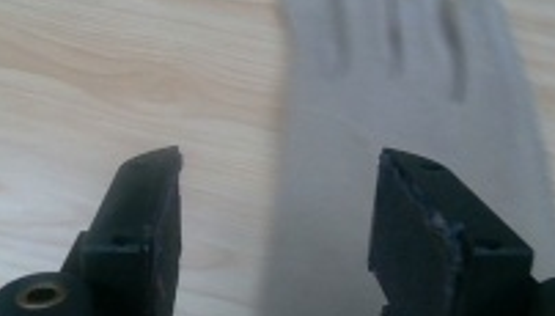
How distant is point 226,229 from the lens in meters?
0.19

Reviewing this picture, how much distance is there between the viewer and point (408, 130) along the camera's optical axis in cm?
19.4

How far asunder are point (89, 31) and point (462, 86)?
0.476 feet

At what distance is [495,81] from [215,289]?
0.12 meters

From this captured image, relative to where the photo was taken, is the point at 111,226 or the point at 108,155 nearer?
the point at 111,226

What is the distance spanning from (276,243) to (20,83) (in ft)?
0.39

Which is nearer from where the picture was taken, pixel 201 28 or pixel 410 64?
pixel 410 64

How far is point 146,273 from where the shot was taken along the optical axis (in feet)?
0.24

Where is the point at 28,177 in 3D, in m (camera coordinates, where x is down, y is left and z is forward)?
(0.007, 0.085, 0.195)

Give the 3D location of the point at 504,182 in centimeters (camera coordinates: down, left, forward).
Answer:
(0.8, -7.1, 19.6)

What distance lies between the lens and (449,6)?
9.17 inches

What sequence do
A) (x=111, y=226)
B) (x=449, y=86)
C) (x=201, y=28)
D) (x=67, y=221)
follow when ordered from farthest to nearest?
(x=201, y=28)
(x=449, y=86)
(x=67, y=221)
(x=111, y=226)

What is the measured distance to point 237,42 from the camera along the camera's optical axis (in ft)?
0.78

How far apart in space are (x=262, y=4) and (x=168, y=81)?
0.06 meters

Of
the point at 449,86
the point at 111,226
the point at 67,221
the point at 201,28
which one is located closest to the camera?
the point at 111,226

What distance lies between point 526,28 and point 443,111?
7.7 cm

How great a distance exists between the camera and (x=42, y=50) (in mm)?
232

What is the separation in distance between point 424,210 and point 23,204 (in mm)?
146

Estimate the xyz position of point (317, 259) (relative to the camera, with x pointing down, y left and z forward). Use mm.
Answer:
(30, -11, 177)

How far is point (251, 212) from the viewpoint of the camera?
7.55 inches

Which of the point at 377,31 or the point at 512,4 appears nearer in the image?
the point at 377,31

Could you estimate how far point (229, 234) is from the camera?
0.612ft

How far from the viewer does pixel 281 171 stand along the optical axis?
19.7 cm
